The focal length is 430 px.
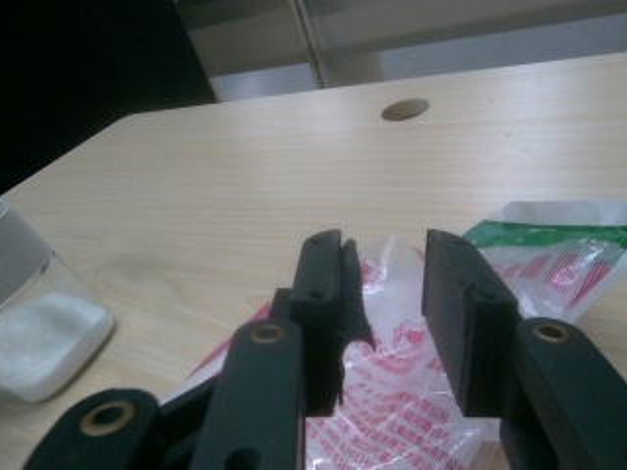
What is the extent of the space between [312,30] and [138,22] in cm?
68.8

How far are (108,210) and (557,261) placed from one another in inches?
17.17

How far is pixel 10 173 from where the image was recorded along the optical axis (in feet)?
3.153

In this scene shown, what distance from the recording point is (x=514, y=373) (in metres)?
0.067

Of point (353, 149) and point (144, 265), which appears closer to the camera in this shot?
point (144, 265)

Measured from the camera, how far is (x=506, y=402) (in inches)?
2.77

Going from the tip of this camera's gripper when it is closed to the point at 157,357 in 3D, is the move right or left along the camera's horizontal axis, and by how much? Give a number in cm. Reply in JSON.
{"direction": "left", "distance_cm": 11.2}

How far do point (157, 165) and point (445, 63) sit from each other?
184.2cm

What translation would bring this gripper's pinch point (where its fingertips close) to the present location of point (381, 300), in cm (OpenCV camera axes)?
(1.4, 2.3, 8.2)

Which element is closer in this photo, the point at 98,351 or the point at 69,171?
the point at 98,351

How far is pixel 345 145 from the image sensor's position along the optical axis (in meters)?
0.407

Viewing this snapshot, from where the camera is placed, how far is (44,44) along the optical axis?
41.57 inches

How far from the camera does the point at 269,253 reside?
0.313 m

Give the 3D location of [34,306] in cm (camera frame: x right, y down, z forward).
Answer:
(-15.8, 4.1, 25.3)

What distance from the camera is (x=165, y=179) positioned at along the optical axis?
48.2 centimetres

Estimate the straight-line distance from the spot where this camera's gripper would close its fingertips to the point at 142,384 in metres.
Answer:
0.200

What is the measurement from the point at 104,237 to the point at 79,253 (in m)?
0.025

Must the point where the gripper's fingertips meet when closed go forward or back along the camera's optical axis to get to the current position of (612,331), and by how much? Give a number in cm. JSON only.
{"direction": "forward", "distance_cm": 7.1}

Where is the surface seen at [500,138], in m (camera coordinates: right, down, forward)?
(0.151, -0.078, 0.333)

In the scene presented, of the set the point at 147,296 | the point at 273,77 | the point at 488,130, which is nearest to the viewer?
the point at 147,296

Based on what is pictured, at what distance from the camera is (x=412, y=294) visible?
197 millimetres

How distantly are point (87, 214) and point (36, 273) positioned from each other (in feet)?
0.799

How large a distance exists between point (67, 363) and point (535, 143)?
1.160 feet

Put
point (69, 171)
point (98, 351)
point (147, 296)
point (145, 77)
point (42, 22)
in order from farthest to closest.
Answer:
1. point (145, 77)
2. point (42, 22)
3. point (69, 171)
4. point (147, 296)
5. point (98, 351)

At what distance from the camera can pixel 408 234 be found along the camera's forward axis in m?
0.279

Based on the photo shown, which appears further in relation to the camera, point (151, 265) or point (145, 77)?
point (145, 77)

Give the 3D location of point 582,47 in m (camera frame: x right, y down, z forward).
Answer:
(1.071, -0.745, 1.609)
